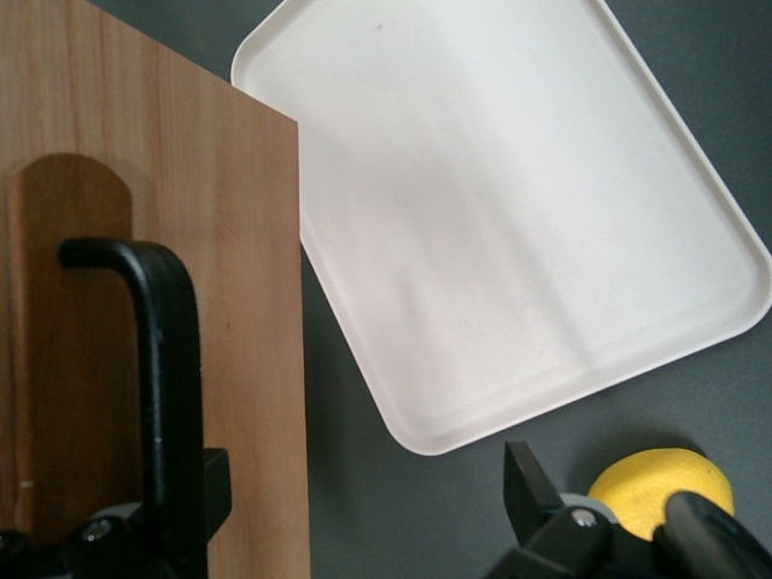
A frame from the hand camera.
Give the along-axis distance from the fingertip plane to the lemon near (x=636, y=487). Give it in mm. Answer in JSON.
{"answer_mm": 99}
How far is the lemon near (x=636, y=487) from the tool's pointing line, up or down, in the wrist camera image (mm)? Answer in JSON. Use signs: + is up.
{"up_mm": -72}
Which horizontal and vertical shift centers the end effector on the thin black bar handle near (x=153, y=274) (mm)? Answer in JSON. Positive means right and up.
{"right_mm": -42, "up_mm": 63}
Find the distance between the thin black bar handle near (x=153, y=274) and the camera. Give it in mm. Answer in JSON.
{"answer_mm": 102}
In image terms, is the lemon near (x=636, y=487) left of the end effector? Answer in JSON.
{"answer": false}
